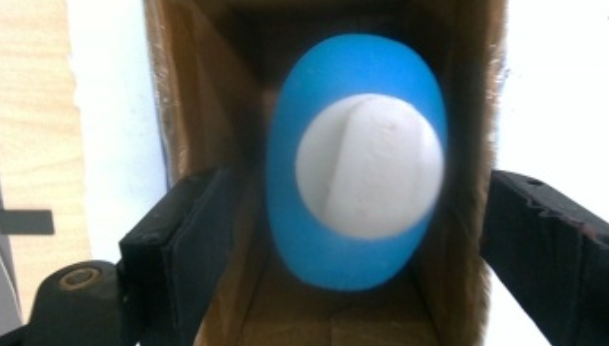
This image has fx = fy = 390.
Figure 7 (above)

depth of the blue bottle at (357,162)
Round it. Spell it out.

Nine centimetres.

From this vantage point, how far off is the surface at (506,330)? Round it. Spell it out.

Thirty centimetres.

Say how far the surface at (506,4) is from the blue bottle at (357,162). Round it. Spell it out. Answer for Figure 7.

Seven centimetres.

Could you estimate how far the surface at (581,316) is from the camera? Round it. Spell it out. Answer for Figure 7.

Seven centimetres.

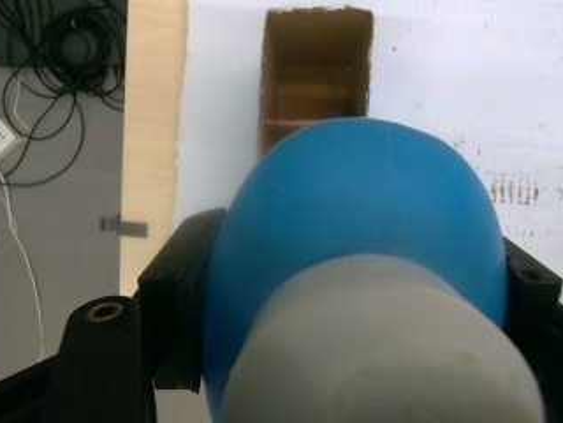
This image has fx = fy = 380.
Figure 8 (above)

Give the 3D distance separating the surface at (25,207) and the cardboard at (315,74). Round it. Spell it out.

One hundred eighteen centimetres.

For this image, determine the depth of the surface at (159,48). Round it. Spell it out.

Fifty-three centimetres.

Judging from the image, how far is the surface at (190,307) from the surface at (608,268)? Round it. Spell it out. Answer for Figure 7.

Seven centimetres.

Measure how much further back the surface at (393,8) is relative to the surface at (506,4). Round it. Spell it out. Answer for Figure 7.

Eleven centimetres.

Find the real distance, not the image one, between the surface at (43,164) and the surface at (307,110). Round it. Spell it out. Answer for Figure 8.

One hundred nine centimetres.

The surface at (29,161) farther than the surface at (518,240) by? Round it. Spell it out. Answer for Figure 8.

Seventy-five centimetres.

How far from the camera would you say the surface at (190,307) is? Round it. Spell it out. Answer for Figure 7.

Seven centimetres.

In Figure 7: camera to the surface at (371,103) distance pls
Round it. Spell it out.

Eight centimetres.

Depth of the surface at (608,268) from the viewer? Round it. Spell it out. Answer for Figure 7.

Six centimetres.

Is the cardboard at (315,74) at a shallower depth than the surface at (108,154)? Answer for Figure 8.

Yes.

